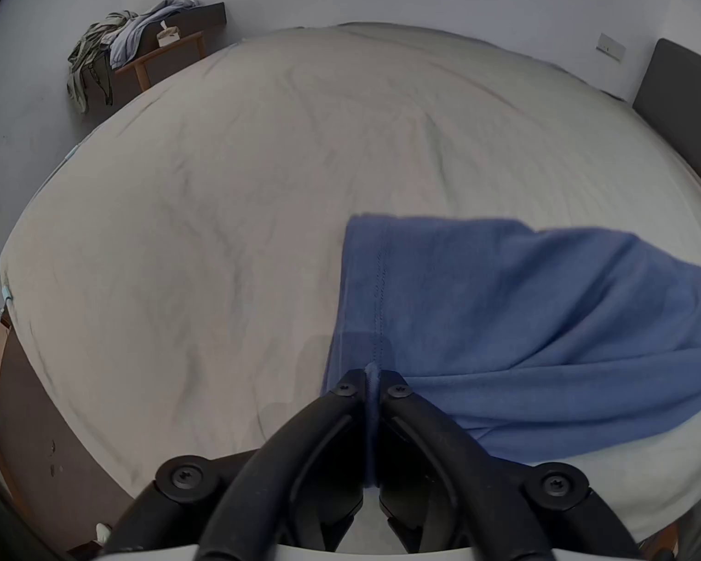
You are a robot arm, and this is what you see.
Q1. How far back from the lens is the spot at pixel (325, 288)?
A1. The camera is 15.6 cm from the spot at pixel (325, 288).

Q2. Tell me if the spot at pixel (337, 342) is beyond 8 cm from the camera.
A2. Yes.

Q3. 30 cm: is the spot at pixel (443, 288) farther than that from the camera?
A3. No.

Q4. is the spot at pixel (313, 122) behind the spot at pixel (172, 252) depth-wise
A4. Yes.

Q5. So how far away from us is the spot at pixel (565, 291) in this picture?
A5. Looks like 13.6 cm.

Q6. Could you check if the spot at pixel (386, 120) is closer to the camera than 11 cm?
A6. No.

